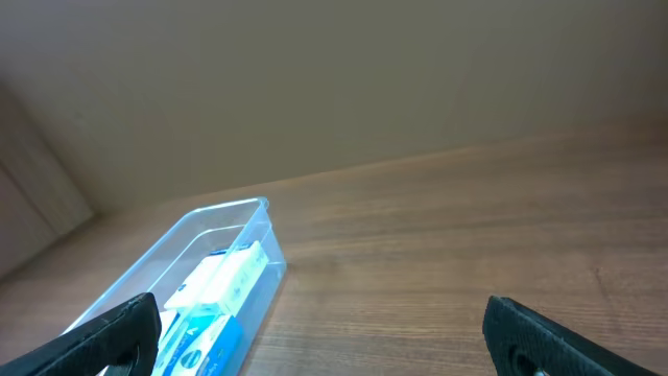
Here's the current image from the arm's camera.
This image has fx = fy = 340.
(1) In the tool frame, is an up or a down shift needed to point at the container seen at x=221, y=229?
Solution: down
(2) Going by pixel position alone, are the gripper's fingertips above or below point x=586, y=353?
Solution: above
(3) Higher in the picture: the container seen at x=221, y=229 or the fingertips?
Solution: the container seen at x=221, y=229
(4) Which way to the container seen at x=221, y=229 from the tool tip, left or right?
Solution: left
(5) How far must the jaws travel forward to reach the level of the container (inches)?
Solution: 12.4 inches
